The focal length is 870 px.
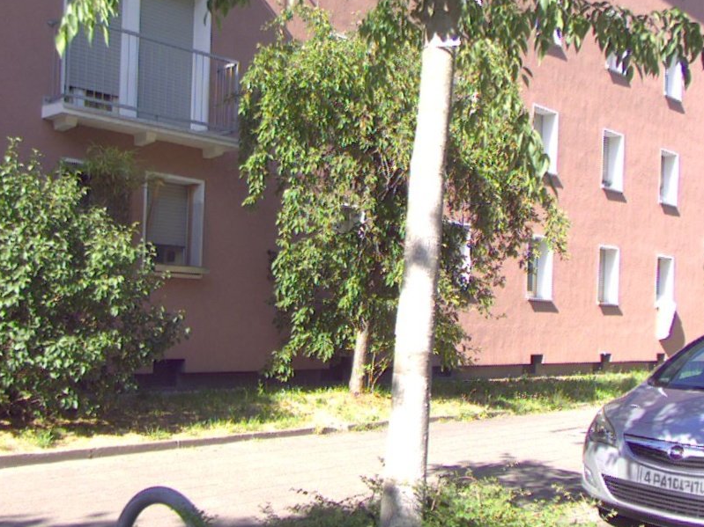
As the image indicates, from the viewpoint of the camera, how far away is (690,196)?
86.1 feet

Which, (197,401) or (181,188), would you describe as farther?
(181,188)

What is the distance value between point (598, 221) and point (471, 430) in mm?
12618

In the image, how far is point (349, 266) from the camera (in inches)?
448

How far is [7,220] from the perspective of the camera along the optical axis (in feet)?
27.2

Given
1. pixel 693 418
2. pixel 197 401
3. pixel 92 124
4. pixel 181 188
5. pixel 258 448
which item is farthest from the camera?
pixel 181 188

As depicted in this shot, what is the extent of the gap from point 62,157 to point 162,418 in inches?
144

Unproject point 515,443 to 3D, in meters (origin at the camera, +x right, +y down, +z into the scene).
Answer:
(1.75, 1.91, 9.84)

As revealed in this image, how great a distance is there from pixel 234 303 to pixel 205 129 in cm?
265

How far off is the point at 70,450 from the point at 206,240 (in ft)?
18.7

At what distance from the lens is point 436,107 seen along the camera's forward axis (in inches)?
145

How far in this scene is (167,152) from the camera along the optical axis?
12451 mm

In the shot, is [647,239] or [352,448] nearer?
[352,448]

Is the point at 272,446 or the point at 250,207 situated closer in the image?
the point at 272,446

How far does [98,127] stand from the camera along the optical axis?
1153 cm

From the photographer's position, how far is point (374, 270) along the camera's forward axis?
12461 mm

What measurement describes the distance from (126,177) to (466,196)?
530 cm

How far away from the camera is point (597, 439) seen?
6417mm

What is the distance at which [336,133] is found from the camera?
1128 centimetres

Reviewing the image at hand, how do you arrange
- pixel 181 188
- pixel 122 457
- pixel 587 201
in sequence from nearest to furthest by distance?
pixel 122 457, pixel 181 188, pixel 587 201

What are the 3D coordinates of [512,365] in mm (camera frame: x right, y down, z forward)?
(3430, 2168, 19644)

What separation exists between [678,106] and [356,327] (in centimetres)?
1612

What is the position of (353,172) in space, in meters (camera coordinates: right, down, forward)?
(-0.01, -1.27, 12.99)
